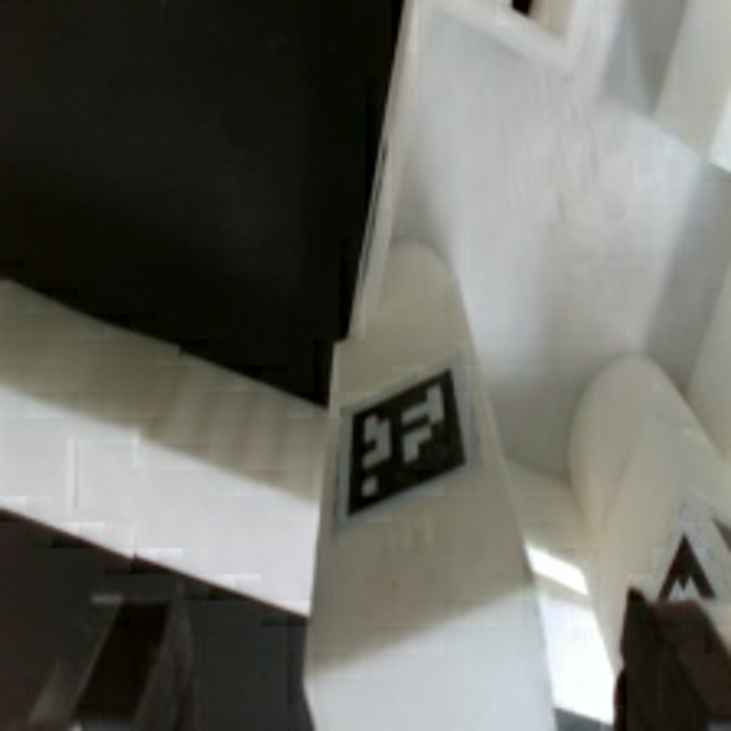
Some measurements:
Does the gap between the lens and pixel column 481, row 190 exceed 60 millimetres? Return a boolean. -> True
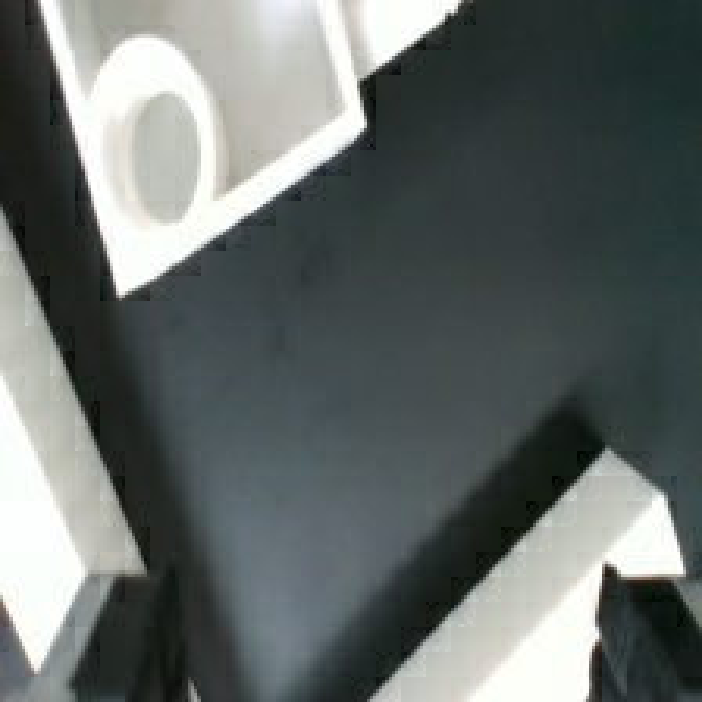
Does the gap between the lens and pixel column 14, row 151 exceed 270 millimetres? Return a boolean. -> False
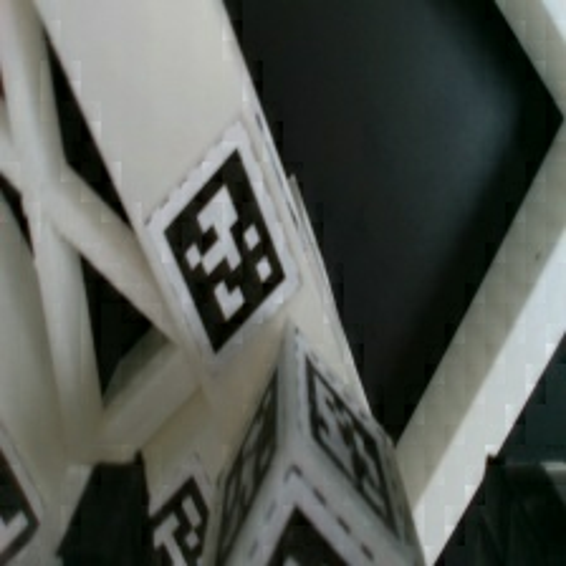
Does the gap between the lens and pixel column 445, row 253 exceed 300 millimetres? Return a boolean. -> False
